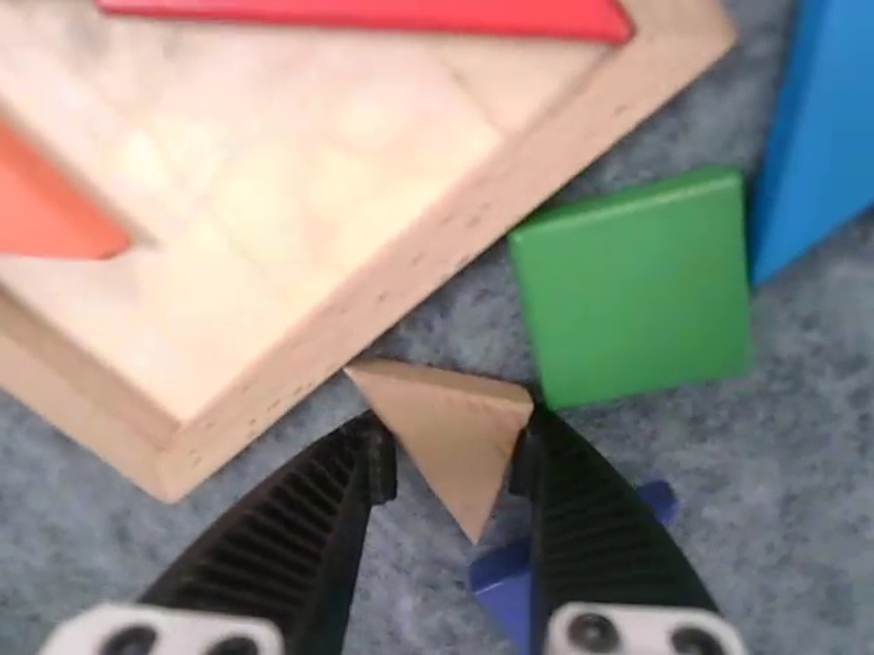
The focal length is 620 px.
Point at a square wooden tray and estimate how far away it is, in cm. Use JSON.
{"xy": [302, 178], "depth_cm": 9.9}
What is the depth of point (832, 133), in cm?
8.9
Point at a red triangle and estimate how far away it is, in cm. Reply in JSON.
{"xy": [593, 21], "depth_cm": 8.1}
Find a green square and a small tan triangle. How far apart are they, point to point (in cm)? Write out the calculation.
Green square: pixel (632, 276), depth ≈ 10.0 cm
Small tan triangle: pixel (456, 422), depth ≈ 11.4 cm
Offset in the image plane ≈ 3.8 cm
Depth offset = 11.4 - 10.0 = 1.4 cm
Total distance = sqrt(offset in the image plane^2 + depth offset^2) = sqrt(3.8^2 + 1.4^2) = 4.0 cm
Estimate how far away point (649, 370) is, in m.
0.11
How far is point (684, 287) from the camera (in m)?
0.10
